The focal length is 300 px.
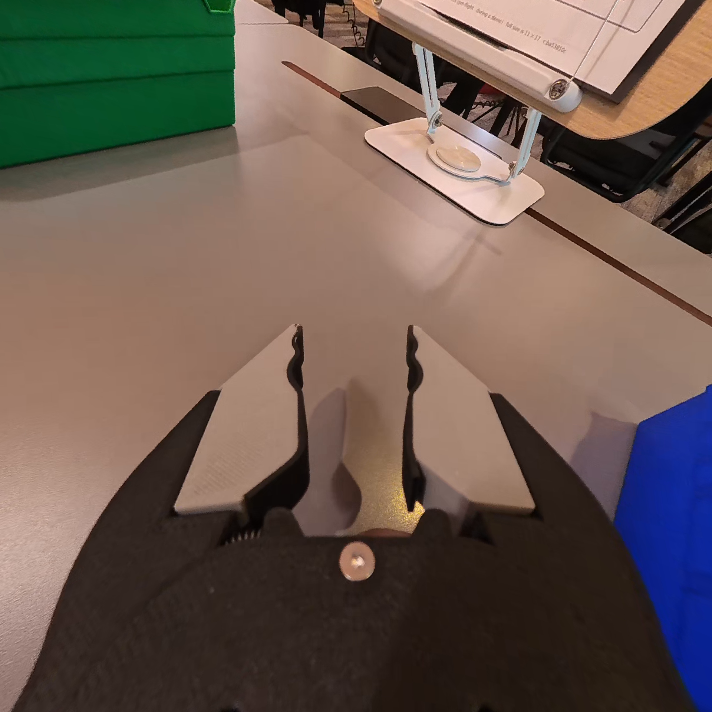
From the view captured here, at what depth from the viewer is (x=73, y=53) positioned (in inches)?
8.72

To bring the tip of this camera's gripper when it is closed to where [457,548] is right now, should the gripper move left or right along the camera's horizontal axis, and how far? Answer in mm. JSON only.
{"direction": "right", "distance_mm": 18}

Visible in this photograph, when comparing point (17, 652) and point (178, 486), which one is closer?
point (178, 486)

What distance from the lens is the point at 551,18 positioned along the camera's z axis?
0.225 m

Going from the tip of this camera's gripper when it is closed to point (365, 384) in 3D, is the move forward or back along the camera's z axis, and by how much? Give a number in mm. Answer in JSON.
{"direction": "forward", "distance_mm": 52}

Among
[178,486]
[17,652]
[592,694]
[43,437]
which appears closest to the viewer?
[592,694]

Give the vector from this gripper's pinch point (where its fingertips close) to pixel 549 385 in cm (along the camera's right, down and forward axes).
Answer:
(15.4, 3.8, 8.4)

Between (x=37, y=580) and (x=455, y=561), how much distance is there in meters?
0.177

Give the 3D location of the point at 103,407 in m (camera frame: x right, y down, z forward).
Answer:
(-0.139, 0.028, 0.164)

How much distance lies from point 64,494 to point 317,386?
0.439ft

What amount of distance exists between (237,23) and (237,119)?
36.6 cm

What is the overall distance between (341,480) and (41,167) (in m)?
0.354

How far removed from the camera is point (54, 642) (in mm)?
44

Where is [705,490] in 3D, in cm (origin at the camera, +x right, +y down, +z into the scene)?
(17.0, 6.5, 14.5)

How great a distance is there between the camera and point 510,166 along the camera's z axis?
15.29 inches

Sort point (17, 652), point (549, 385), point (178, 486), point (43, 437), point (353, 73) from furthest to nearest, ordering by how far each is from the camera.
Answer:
point (353, 73) → point (549, 385) → point (43, 437) → point (17, 652) → point (178, 486)

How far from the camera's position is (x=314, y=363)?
206 mm

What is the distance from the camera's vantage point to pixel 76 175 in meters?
0.254

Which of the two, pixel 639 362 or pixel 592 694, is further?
pixel 639 362

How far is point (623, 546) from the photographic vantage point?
0.056 metres

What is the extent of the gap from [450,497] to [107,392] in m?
0.192

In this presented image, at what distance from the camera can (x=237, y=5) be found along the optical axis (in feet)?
1.944

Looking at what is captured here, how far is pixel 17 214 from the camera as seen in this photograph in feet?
0.724

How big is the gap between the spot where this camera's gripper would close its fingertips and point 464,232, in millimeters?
243

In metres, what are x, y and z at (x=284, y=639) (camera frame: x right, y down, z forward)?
(-0.010, 0.039, 0.041)

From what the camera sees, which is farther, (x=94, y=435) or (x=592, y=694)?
(x=94, y=435)

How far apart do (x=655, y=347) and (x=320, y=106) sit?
1.647ft
